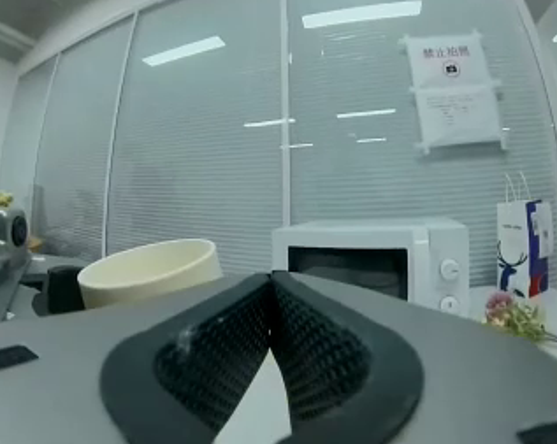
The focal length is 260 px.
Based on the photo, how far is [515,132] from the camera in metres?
0.75

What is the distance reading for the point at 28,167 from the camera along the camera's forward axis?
69.60 inches

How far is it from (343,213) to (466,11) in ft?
3.27

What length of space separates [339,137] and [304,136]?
0.14 m

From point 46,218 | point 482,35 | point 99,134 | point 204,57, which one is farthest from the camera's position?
point 46,218

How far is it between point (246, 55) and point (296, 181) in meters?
0.65

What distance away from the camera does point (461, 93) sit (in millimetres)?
797

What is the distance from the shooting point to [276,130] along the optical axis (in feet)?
3.40

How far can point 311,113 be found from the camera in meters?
0.99

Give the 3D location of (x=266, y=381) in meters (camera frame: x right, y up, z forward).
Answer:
(-0.020, -0.282, 0.462)

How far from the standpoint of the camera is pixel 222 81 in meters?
1.11

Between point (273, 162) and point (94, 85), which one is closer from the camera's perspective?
point (273, 162)

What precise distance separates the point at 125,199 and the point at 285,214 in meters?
0.91

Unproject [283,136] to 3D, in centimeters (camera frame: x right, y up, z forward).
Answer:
(2.2, 34.3, 103.1)

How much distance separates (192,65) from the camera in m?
1.16

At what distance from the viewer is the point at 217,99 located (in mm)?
1121

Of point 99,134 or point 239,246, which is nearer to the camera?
point 239,246

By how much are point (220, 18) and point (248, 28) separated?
0.21 m

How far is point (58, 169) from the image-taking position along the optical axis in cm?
159.1

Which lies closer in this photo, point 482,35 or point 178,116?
point 482,35

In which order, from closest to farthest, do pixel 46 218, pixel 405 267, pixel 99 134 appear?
pixel 405 267
pixel 99 134
pixel 46 218

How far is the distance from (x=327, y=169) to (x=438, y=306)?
62.9 centimetres

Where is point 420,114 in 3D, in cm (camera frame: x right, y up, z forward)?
(53.3, 36.8, 85.7)
